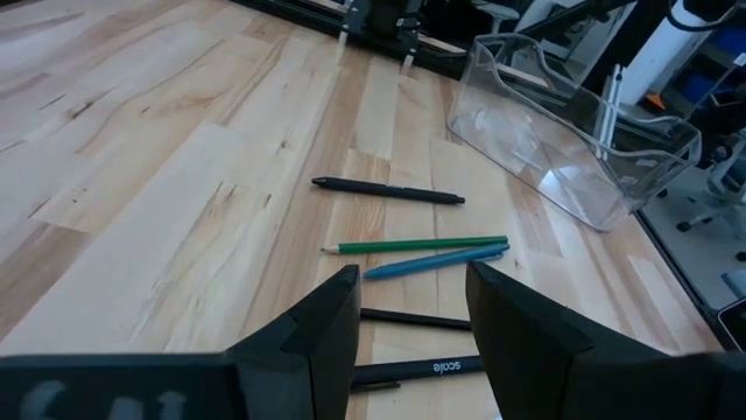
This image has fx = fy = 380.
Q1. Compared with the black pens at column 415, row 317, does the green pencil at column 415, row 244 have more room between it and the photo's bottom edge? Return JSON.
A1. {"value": "yes"}

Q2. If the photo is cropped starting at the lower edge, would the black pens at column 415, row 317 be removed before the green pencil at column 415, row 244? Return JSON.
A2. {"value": "yes"}

